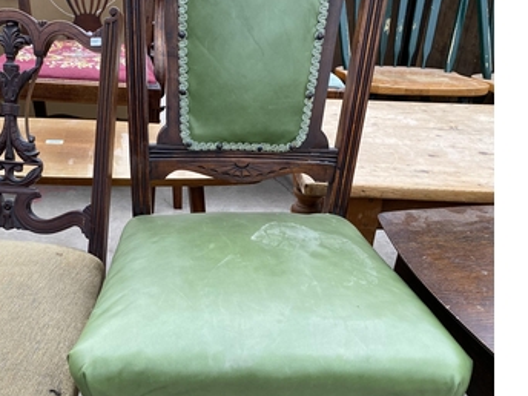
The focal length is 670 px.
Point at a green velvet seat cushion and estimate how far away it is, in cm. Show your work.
Location: (260, 320)
Endpoints: (97, 307), (462, 350)
Size in pixels = √((462 - 97)² + (350 - 307)²) = 368 px
Real size ≈ 43.9 cm
Depth = focal length · real size / size in pixels = 670 · 43.9 / 368 = 79.9 cm
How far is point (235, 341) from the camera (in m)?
0.780
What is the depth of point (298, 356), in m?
0.775
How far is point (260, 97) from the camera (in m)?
1.023
